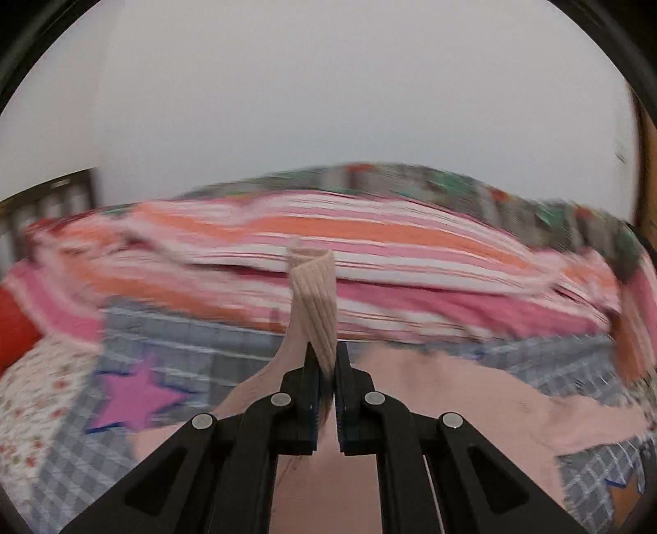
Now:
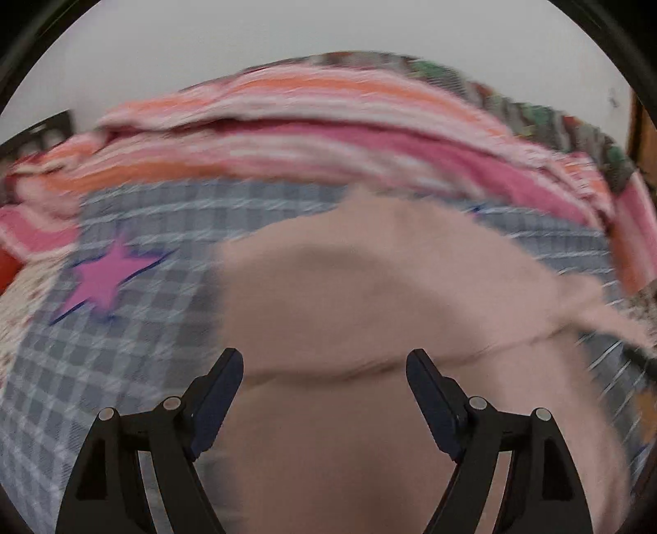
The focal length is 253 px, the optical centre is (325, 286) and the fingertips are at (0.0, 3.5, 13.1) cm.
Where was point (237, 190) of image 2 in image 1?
[258, 344]
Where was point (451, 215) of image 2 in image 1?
[455, 363]
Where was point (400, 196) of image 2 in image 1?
[409, 349]
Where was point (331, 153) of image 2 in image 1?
[347, 310]
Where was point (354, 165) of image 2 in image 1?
[368, 321]
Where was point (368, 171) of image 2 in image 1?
[380, 326]
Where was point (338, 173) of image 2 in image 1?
[352, 328]
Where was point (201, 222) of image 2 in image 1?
[226, 369]
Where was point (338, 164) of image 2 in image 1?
[352, 320]
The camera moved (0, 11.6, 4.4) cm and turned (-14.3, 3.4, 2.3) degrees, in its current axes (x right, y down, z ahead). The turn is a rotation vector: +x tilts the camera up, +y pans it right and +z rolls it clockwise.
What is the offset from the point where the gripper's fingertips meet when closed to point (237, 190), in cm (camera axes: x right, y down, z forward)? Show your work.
Same point in image 1: (258, 344)
Lens distortion: too large to triangulate
Depth ≈ 27.7 cm
Right of the camera ≈ -10.6 cm
Down from the camera ≈ -11.5 cm
Offset = (right, down, depth) - fingertips = (-10.6, -11.5, 27.7) - (0.0, 3.5, 13.1) = (-10.6, -15.0, 14.6) cm
Between the fingers? no
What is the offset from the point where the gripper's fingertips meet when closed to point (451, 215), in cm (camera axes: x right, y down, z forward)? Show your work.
Same point in image 1: (455, 363)
Lens distortion: too large to triangulate
Depth ≈ 28.8 cm
Right of the camera ≈ 16.2 cm
Down from the camera ≈ -9.0 cm
Offset = (right, down, depth) - fingertips = (16.2, -9.0, 28.8) - (0.0, 3.5, 13.1) = (16.2, -12.5, 15.7) cm
Between the fingers? no
